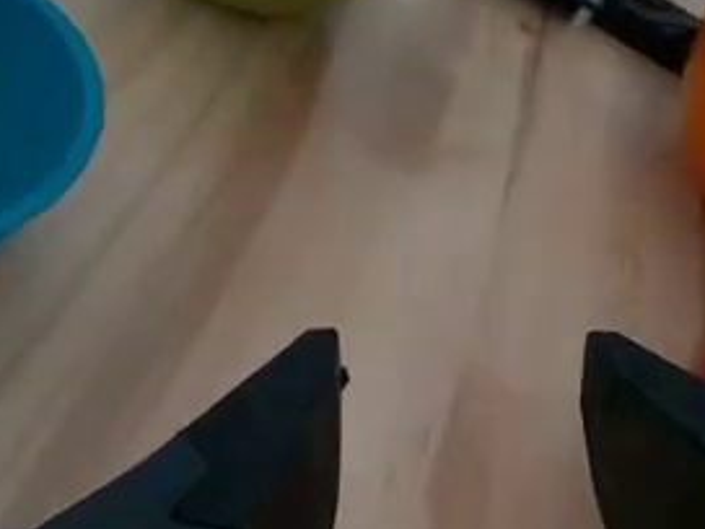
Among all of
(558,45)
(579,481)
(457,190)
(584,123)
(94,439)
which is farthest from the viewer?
(558,45)

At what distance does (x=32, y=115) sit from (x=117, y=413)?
0.379 ft

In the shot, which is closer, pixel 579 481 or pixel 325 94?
pixel 579 481

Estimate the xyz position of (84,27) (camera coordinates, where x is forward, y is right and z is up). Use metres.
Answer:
(0.426, -0.134, 0.120)

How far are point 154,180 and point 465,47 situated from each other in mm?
261

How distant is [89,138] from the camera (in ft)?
0.967

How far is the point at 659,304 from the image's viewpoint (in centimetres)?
46.9

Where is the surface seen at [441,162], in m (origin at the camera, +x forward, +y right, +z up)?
(0.472, 0.051, 0.058)

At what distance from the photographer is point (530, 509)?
1.156 ft

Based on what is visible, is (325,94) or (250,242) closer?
(250,242)

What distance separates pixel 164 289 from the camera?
34.9 cm

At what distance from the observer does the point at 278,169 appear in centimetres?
41.7

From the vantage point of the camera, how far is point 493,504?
1.141 ft

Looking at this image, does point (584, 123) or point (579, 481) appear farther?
point (584, 123)

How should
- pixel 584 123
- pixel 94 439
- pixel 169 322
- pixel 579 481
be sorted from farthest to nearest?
1. pixel 584 123
2. pixel 579 481
3. pixel 169 322
4. pixel 94 439

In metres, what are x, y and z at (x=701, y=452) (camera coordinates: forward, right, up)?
(0.074, 0.031, -0.017)

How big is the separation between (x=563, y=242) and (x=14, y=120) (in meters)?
0.291

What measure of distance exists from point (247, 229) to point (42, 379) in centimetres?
11.5

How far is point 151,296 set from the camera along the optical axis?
34.6 centimetres

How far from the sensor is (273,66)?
18.31 inches

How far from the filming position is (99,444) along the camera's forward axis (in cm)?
30.2

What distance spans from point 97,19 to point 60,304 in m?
0.176

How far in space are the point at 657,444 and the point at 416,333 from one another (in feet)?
0.997
